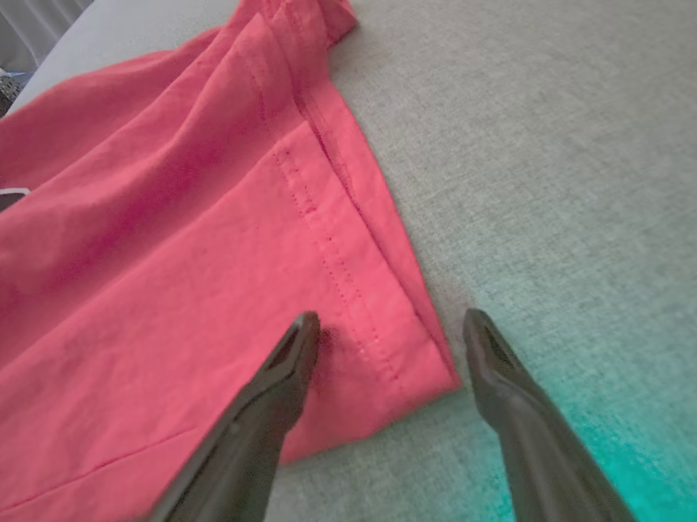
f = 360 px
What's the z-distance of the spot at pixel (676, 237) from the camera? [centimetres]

8.5 cm

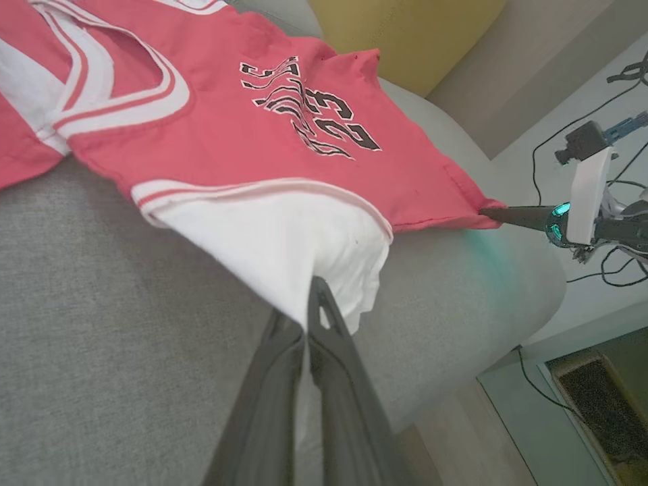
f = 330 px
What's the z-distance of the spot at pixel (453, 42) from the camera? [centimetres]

70.5 cm

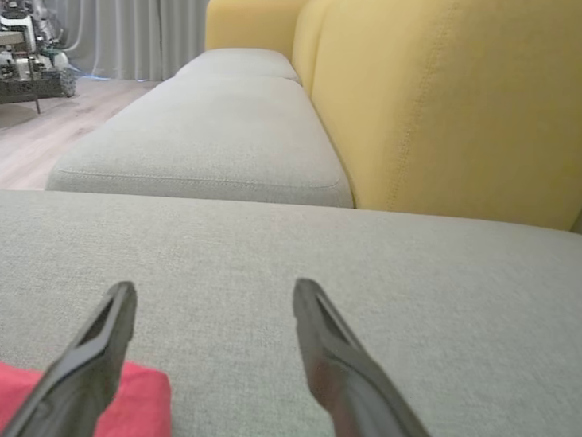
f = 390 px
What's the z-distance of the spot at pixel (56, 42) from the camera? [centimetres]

281.3 cm

